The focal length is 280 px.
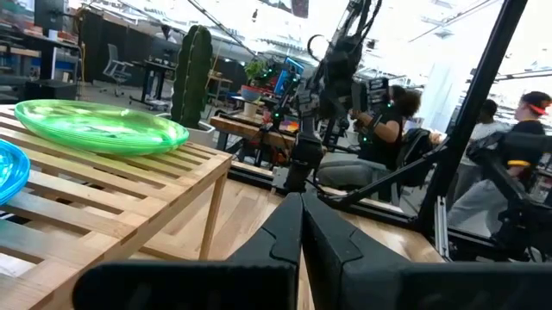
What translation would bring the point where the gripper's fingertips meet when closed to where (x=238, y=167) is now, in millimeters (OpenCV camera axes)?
(-129, 12, 737)

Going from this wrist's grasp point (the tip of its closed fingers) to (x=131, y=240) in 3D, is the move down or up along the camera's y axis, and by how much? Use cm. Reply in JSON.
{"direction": "down", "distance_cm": 2.8}

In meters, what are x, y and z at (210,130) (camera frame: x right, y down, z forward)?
(-0.156, -0.063, 0.653)

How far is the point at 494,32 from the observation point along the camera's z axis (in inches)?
25.84

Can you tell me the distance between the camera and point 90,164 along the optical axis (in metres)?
0.227

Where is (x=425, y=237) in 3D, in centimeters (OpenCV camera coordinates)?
(39.8, 21.6, 74.7)

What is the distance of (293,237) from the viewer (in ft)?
0.227

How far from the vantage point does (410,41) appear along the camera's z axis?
469.5 cm

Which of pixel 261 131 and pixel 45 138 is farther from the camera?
pixel 261 131

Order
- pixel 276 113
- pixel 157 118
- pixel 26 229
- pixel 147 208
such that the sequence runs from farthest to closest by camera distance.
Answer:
pixel 276 113, pixel 157 118, pixel 147 208, pixel 26 229

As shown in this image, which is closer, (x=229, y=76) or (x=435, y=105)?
(x=435, y=105)

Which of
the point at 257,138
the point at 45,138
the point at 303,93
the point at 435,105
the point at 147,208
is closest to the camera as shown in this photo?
the point at 147,208

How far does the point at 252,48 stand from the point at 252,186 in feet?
16.197

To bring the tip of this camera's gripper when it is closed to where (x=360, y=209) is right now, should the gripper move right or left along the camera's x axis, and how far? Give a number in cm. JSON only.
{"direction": "right", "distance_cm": 22.0}

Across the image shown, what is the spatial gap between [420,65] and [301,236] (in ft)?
17.728

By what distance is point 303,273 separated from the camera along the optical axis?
44.4 cm

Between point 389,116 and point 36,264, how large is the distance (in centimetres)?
237.4

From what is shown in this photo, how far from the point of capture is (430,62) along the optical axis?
4.593 metres

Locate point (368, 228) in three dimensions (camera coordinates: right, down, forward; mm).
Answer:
(228, 179, 698)

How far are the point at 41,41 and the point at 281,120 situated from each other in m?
3.467

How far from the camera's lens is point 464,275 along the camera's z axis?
35 mm

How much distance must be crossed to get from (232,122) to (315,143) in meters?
1.212

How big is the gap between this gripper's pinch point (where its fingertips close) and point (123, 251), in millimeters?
110

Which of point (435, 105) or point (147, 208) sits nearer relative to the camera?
point (147, 208)

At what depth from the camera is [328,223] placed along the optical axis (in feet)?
0.253

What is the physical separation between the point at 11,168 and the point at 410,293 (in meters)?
0.200

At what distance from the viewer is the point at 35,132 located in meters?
0.233
